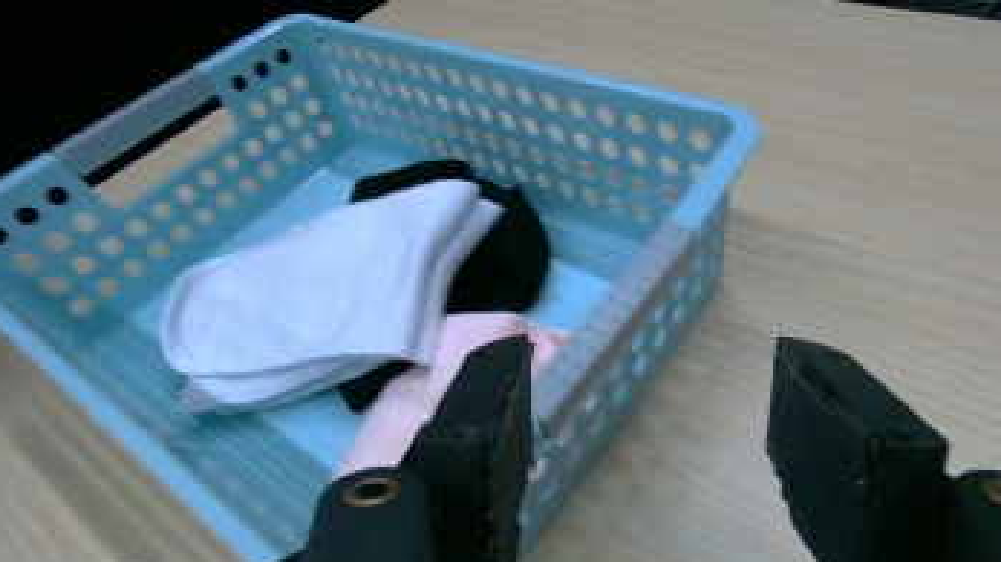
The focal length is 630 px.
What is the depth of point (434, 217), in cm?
26.8
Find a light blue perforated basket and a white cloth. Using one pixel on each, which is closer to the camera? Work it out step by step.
Light blue perforated basket: at (330, 102), depth ≈ 37.8 cm
White cloth: at (315, 306), depth ≈ 27.0 cm
Compare the depths: 27.0 < 37.8
Closer: white cloth
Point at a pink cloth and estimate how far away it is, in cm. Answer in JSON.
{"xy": [411, 396], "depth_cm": 24.9}
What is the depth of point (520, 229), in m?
0.292
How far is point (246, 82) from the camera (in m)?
0.347
